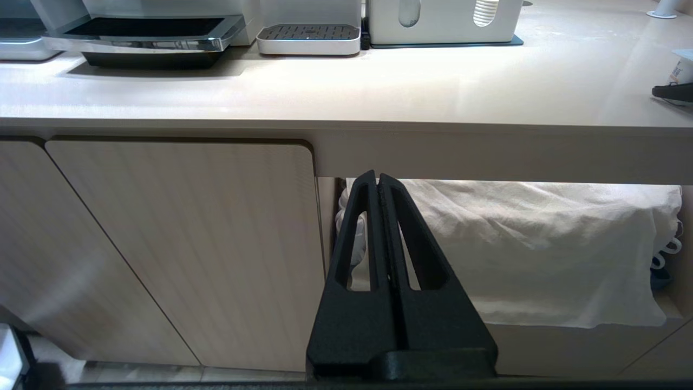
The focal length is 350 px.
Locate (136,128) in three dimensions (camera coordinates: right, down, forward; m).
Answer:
(-0.304, -0.103, 0.505)

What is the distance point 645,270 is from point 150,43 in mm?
1071

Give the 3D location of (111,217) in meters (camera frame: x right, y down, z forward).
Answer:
(-0.421, 0.033, 0.624)

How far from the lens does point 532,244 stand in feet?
2.543

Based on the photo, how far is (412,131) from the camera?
482 millimetres

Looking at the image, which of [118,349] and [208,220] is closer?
[208,220]

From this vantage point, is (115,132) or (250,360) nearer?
(115,132)

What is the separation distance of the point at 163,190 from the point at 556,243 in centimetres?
79.4

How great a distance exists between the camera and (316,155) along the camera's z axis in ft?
1.707

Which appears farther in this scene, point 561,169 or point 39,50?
point 39,50

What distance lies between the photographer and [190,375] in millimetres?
1093

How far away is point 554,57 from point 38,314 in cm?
135.8

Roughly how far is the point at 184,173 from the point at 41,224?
1.160 ft

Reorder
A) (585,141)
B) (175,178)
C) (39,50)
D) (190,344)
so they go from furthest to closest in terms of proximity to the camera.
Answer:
(190,344), (39,50), (175,178), (585,141)

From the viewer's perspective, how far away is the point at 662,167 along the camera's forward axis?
1.647 ft

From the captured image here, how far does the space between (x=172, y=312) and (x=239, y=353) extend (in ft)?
0.827

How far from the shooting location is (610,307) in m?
0.786

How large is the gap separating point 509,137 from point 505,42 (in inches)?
12.24

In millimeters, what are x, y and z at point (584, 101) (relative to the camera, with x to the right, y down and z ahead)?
(348, -144, 511)

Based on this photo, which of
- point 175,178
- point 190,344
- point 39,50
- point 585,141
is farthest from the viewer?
point 190,344

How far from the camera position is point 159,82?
1.873ft

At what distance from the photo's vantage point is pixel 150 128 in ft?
1.663

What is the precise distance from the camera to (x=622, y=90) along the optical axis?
53.6 centimetres
